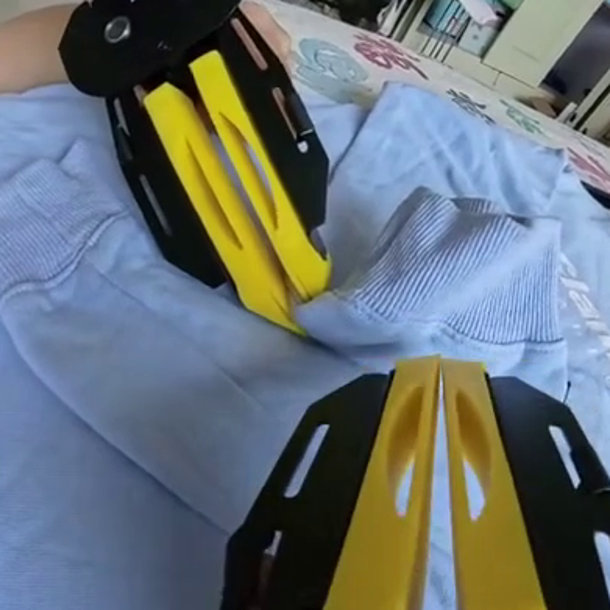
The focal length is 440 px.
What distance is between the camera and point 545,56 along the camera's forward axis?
249.0 centimetres

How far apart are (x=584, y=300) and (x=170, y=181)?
1.282 feet

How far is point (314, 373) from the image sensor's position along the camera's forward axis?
0.23 meters

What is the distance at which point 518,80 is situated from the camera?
2.66 metres

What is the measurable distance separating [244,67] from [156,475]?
7.15 inches

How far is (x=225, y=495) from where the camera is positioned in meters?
0.18

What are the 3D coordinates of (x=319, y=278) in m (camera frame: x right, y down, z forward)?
(0.007, -0.014, 0.231)

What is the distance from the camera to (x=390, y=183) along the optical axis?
14.66 inches

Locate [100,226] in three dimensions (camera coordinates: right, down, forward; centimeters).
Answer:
(-12.1, -4.7, 25.3)

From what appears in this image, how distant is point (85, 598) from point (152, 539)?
0.127 ft

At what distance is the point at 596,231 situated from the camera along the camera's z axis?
19.62 inches

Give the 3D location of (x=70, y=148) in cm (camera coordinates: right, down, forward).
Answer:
(-17.0, -11.1, 29.5)

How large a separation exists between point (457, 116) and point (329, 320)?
35.8 centimetres

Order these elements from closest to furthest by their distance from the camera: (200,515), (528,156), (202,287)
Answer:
(200,515)
(202,287)
(528,156)

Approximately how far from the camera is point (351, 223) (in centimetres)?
32.4

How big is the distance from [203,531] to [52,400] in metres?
0.09

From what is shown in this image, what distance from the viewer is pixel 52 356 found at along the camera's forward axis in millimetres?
201

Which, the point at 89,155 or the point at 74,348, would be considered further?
the point at 89,155

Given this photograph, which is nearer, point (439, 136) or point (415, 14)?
point (439, 136)

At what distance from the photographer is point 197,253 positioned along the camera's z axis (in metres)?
0.24

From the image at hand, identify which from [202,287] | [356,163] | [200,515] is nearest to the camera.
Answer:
[200,515]

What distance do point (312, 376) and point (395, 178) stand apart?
0.22 meters

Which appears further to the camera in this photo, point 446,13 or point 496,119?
point 446,13
